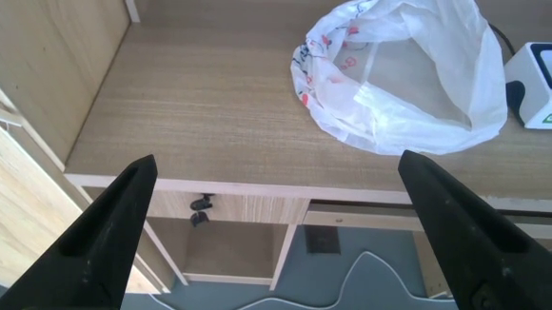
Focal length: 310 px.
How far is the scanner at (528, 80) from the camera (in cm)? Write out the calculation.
Real size ~ 12.4 cm
Opposite edges: (528, 42), (528, 128)
Size in the image = 128 - 42 = 86 px
Distance from the camera = focal length * real size / size in the image = 310 * 12.4 / 86 = 44.7 cm
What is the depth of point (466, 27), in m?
0.423
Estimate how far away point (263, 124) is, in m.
0.437
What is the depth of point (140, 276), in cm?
75.5
